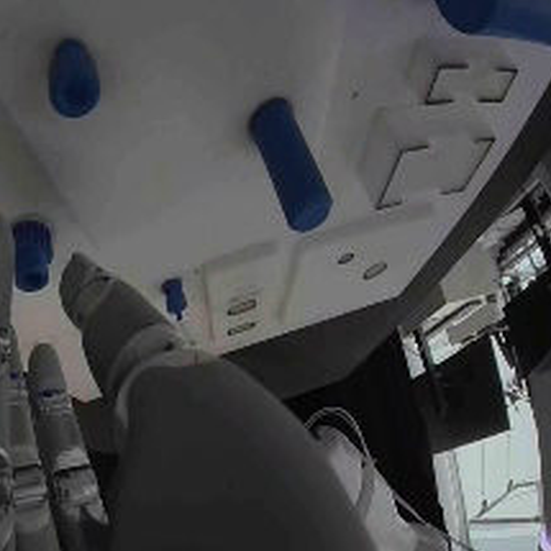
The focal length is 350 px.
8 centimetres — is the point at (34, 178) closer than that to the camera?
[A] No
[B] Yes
[A] No

